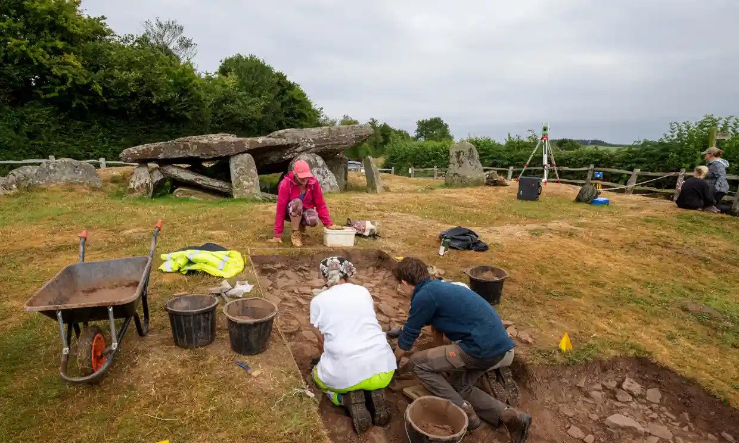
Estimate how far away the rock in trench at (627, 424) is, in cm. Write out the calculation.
Edge pixels: (604, 422), (644, 430)
Actual size ≈ 33.9 cm
Apparent size = sqrt((644 - 604)^2 + (430 - 422)^2) = 41 px
Focal length ≈ 420 px
Depth = focal length * actual size / apparent size = 420 * 33.9 / 41 = 347.3 cm
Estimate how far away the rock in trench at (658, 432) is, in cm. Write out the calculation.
Edge pixels: (647, 426), (673, 435)
Actual size ≈ 22.0 cm
Apparent size = sqrt((673 - 647)^2 + (435 - 426)^2) = 28 px
Depth = focal length * actual size / apparent size = 420 * 22.0 / 28 = 330.0 cm
